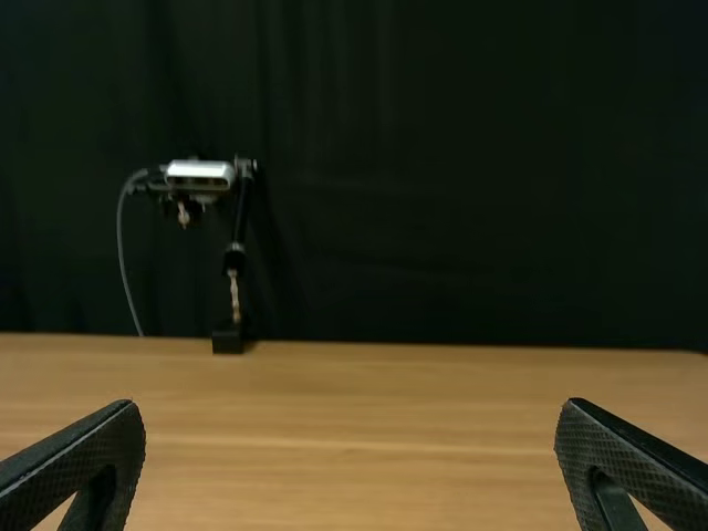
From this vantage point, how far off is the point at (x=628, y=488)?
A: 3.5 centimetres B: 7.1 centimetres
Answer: B: 7.1 centimetres
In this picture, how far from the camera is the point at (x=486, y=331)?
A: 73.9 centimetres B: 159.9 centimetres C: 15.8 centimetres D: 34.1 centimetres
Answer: A: 73.9 centimetres
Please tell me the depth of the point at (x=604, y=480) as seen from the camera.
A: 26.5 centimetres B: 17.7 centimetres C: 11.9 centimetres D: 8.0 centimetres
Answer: D: 8.0 centimetres
